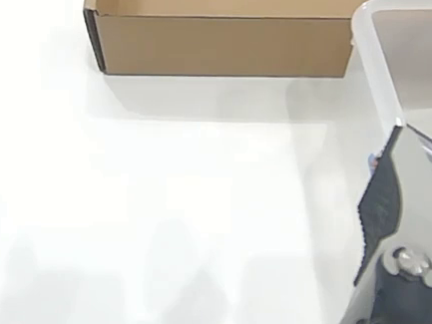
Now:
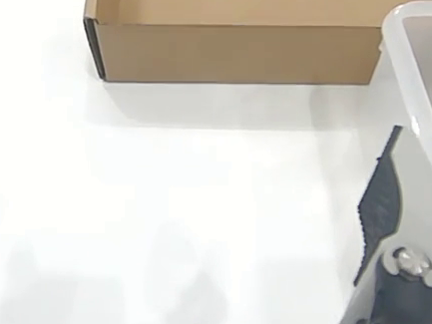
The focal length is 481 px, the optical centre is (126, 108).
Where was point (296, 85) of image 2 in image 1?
[297, 78]
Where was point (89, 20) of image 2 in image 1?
[89, 11]
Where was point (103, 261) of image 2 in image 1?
[103, 254]
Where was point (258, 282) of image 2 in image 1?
[259, 275]
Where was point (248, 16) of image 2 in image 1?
[249, 9]
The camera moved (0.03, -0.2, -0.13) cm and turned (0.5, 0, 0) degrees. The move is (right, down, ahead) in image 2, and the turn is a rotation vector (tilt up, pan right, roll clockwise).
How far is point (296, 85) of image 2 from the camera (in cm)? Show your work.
Match in image 1: (297, 78)
Lens distortion: small
With the camera's turn undone = (297, 78) rotated by (-0.5, 0, 0) degrees = (297, 82)
Parallax in y = 82 - 85 = -3 px, too small to triangulate
Estimated depth ≈ 33.3 cm
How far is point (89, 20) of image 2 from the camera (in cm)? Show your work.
Match in image 1: (89, 11)
Lens distortion: small
With the camera's turn undone = (89, 11) rotated by (-0.5, 0, 0) degrees = (89, 15)
Parallax in y = 15 - 20 = -5 px, too small to triangulate
Estimated depth ≈ 28.7 cm
